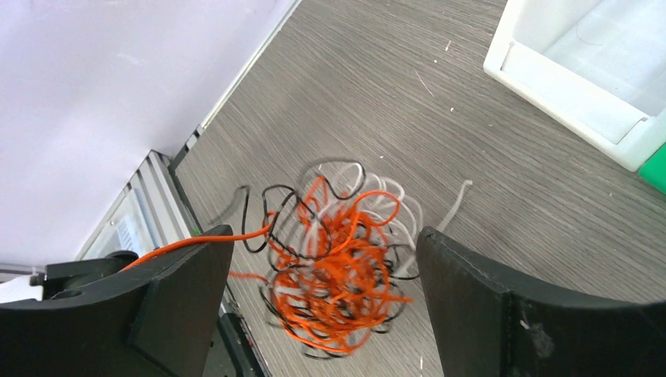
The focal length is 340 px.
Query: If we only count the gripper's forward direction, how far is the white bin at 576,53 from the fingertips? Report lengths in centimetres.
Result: 15.5 centimetres
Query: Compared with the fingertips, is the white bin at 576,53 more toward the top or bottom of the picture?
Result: top
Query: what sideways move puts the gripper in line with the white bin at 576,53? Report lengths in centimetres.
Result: right: 18.6 centimetres
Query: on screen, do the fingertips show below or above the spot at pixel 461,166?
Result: below
